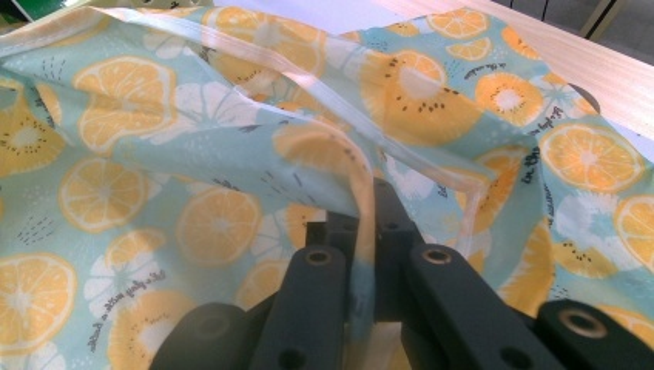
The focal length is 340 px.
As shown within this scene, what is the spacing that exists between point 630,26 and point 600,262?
61.14 inches

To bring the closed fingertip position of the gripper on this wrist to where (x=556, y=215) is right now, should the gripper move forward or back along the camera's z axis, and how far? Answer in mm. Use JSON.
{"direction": "forward", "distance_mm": 74}

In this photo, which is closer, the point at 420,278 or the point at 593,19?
the point at 420,278

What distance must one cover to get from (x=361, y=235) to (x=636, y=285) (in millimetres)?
168

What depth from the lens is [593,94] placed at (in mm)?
262

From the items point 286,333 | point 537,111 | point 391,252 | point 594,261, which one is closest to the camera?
point 286,333

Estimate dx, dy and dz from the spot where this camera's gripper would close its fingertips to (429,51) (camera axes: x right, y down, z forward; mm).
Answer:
(70, -108, 143)

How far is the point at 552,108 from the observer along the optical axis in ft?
0.733

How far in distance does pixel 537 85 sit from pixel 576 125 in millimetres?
38

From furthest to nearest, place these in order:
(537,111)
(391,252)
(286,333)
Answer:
(537,111), (391,252), (286,333)

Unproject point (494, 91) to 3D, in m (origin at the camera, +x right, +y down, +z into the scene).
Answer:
(0.117, -0.065, 0.233)

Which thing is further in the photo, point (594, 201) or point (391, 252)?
point (594, 201)

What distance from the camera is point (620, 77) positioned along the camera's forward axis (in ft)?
0.884

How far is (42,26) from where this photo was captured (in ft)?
0.591

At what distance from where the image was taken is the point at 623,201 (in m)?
0.187

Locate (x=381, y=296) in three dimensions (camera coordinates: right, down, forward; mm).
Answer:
(13, 26, 79)

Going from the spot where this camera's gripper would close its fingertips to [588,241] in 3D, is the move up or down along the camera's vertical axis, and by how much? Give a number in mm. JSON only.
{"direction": "down", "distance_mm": 24}

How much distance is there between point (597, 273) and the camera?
6.65 inches

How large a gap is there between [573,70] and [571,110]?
83 mm

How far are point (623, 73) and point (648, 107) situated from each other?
0.037 meters

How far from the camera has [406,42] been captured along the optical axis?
0.261 metres

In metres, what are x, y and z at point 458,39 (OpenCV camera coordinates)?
(0.103, -0.113, 0.260)

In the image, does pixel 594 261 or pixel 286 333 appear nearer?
pixel 286 333

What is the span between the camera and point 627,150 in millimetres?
203

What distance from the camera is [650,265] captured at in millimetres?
169

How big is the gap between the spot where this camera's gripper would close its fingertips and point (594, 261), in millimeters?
147

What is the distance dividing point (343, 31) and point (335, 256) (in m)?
0.257
